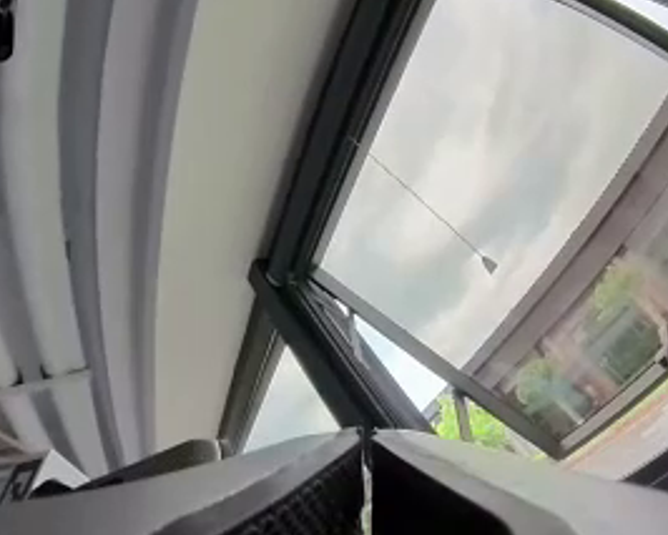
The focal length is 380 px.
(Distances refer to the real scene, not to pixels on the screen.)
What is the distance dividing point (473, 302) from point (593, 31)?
572mm

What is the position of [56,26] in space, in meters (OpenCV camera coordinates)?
(-0.533, -0.446, 0.554)

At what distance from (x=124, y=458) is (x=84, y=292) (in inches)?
48.97

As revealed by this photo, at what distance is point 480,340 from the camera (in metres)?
0.803

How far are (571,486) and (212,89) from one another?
71.3 centimetres

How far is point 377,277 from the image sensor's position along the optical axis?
915 millimetres

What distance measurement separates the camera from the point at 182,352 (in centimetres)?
108.3

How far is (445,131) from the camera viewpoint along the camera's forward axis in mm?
694

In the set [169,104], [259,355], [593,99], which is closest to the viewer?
[593,99]

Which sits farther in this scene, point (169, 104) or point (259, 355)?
point (259, 355)

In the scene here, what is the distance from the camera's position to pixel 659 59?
430mm

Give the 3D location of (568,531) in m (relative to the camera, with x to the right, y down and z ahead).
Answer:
(0.039, 0.045, 0.050)

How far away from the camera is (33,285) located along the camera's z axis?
87.9 centimetres

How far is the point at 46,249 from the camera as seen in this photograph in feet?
2.761

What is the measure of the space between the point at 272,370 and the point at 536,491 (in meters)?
1.331

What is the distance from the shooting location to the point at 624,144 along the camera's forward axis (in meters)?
0.512

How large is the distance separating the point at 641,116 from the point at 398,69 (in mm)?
446

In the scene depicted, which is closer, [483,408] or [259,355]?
[483,408]

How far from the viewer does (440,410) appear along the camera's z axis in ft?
2.717

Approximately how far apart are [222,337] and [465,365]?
0.724 metres

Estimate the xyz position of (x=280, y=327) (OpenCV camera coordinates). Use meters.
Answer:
(-0.133, 0.149, 0.925)

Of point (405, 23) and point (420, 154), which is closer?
point (405, 23)

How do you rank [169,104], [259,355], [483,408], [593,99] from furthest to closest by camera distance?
[259,355], [483,408], [169,104], [593,99]
